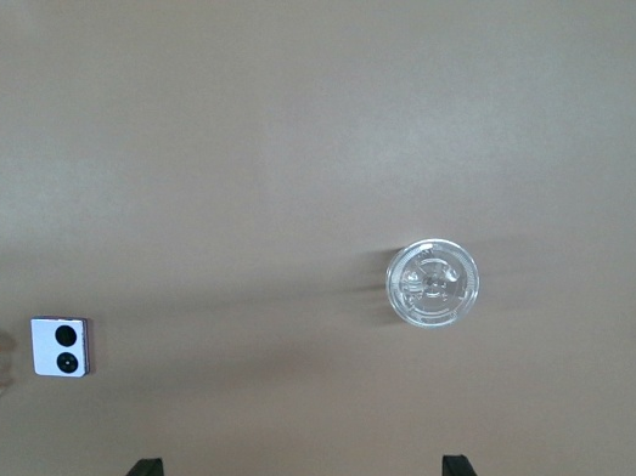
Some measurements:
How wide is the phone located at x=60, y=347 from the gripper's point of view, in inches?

3.2 inches

